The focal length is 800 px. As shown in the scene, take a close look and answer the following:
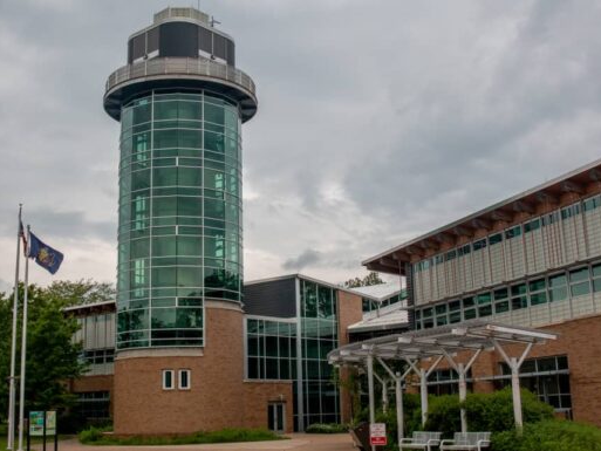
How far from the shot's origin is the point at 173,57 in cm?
4400

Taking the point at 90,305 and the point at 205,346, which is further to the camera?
the point at 90,305

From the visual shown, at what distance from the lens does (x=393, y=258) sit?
4402 cm

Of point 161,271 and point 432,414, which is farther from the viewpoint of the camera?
point 161,271

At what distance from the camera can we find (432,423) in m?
25.0

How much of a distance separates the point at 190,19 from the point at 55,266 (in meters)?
18.4

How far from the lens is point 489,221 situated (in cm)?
3605

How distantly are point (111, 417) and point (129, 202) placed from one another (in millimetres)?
15180

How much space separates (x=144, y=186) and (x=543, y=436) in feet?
92.9

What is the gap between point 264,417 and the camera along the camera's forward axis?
146 feet

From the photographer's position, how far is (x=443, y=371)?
3857cm

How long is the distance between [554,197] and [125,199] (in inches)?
920

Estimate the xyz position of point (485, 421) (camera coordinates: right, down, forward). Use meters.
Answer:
(5.24, 5.54, 22.77)

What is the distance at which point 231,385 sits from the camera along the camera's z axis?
42.4 meters

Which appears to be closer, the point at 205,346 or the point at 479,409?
the point at 479,409

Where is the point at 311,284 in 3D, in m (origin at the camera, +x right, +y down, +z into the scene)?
(0.67, 3.71, 50.79)

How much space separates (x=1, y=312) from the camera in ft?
169

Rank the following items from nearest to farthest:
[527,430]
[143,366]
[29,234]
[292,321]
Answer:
[527,430] → [29,234] → [143,366] → [292,321]

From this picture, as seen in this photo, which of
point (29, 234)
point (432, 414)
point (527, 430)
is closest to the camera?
point (527, 430)

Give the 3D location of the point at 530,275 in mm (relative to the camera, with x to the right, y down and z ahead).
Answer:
(9400, 2063, 32935)

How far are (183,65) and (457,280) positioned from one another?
61.2 ft

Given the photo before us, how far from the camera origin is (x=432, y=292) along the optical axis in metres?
40.8

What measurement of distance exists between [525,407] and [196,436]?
2115 centimetres
